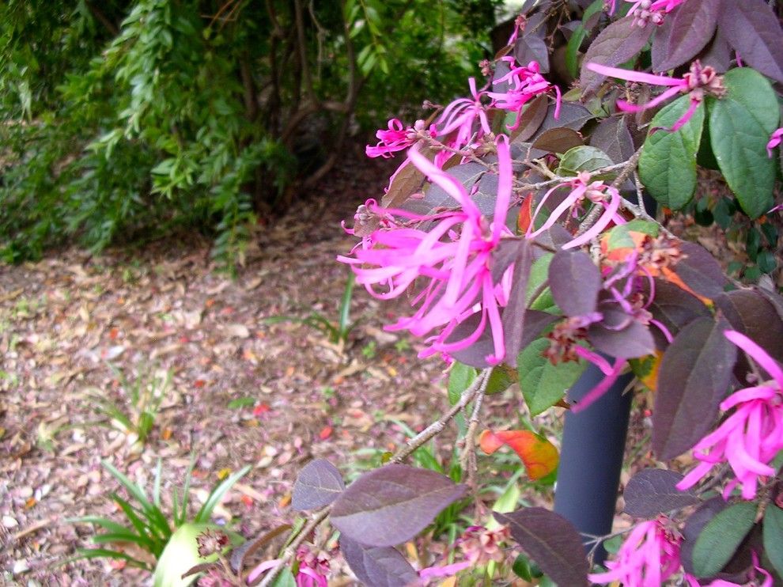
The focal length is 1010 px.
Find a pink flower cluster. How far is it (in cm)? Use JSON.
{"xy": [440, 261], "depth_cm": 26.0}
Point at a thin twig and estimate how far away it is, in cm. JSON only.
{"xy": [442, 419], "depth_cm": 30.0}
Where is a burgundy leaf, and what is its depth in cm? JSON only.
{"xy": [690, 386], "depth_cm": 25.5}
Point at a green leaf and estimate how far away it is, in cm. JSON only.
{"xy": [671, 155], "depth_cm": 30.8}
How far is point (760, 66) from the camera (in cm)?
30.4
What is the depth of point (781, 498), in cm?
29.6
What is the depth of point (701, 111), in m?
0.301
